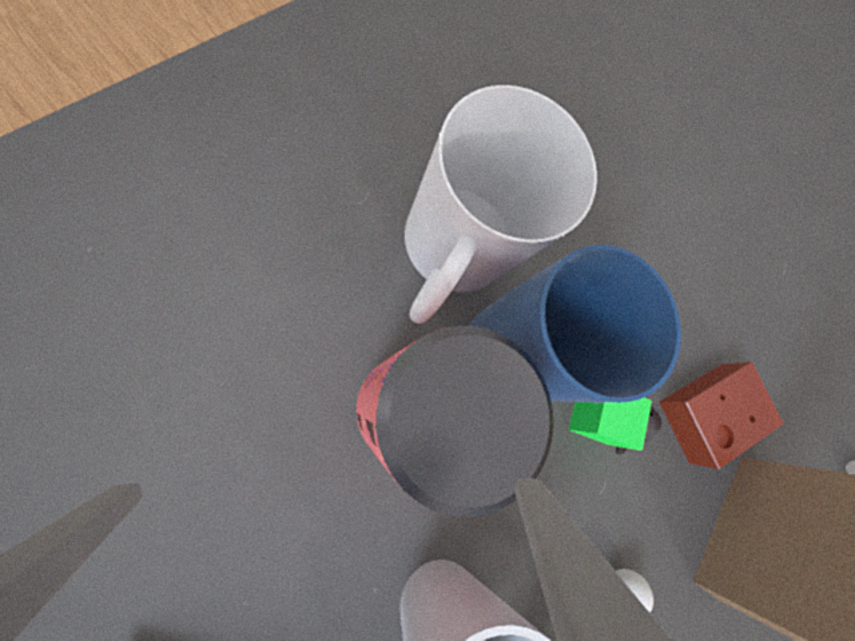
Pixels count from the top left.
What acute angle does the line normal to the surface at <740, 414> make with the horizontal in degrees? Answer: 90 degrees.
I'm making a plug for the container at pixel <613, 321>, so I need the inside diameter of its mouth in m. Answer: 0.065 m.
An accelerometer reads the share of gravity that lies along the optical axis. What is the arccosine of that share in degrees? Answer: 17 degrees.
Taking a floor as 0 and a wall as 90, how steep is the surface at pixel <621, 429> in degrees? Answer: 0 degrees.
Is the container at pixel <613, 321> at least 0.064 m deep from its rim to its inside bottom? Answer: Yep.
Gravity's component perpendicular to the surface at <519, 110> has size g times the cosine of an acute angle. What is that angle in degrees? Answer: 89 degrees.
